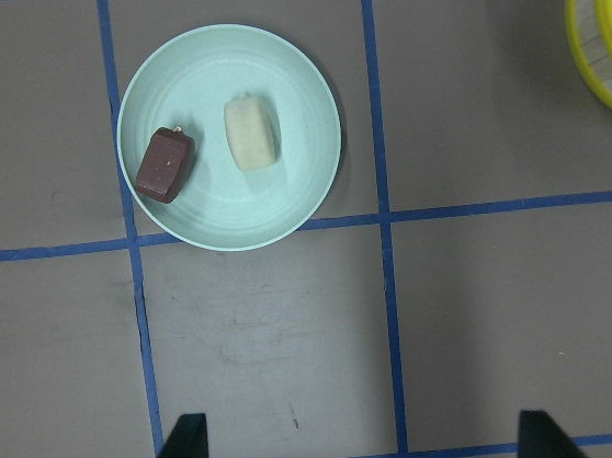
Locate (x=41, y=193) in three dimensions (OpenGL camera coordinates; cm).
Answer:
(-25.3, 3.4, -49.2)

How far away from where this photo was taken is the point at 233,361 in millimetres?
496

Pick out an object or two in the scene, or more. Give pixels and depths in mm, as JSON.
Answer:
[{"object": "cream bun", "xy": [251, 135], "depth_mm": 436}, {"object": "brown bun", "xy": [166, 164], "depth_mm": 440}]

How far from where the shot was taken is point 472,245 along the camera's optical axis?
477mm

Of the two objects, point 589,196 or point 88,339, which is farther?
point 88,339

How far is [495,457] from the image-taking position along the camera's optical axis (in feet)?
1.613

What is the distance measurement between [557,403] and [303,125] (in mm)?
365

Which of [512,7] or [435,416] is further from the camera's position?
[435,416]

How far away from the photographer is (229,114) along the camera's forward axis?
441mm

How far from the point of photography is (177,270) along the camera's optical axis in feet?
1.613

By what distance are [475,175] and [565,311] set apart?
158 millimetres

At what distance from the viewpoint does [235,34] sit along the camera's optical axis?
0.454m

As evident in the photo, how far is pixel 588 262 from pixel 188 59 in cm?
41.8

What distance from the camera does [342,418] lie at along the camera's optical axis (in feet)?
1.625

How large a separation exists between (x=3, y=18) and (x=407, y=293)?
1.501 feet

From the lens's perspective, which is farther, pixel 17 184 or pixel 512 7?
pixel 17 184

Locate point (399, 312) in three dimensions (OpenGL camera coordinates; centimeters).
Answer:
(9.0, -8.1, -48.5)

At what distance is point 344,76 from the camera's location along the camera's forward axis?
0.471m
